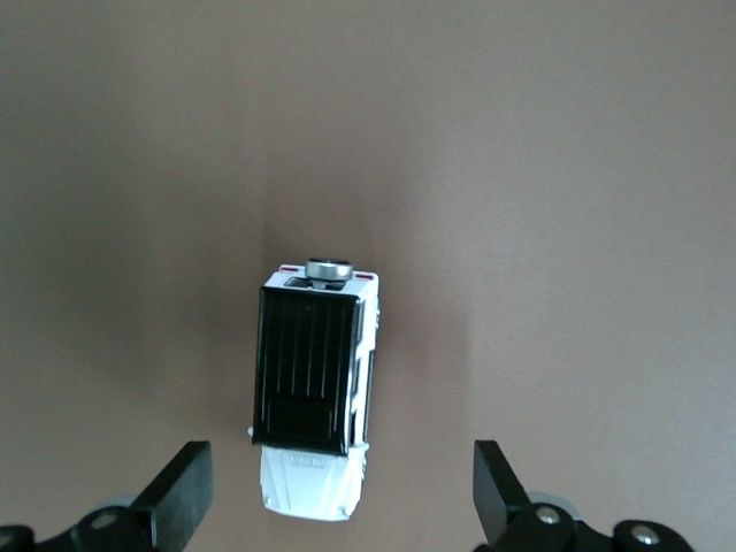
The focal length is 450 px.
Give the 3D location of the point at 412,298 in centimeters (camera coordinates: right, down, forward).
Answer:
(2.0, 0.9, 22.6)

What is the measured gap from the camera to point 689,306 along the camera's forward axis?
0.211 meters

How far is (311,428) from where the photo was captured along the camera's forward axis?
183 mm

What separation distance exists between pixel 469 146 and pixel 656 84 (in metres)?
0.087

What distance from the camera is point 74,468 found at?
0.256m

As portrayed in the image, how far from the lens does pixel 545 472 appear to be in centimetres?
22.8

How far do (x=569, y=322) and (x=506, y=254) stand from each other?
0.046 metres

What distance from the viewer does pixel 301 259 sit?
0.229 meters

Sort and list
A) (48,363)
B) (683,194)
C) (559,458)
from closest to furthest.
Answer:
(683,194) < (559,458) < (48,363)

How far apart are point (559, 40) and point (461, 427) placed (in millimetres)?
193

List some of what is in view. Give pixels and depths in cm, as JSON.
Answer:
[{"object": "white jeep toy", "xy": [308, 461], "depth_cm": 19.5}]

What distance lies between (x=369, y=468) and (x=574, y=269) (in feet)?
0.482

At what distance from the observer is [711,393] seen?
215 millimetres

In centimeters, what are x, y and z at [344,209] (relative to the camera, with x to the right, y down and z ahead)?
(-1.4, -3.6, 22.4)

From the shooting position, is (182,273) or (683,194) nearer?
(683,194)

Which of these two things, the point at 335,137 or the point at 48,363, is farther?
the point at 48,363

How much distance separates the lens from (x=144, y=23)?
22.2cm

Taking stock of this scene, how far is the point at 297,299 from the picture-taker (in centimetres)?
17.6
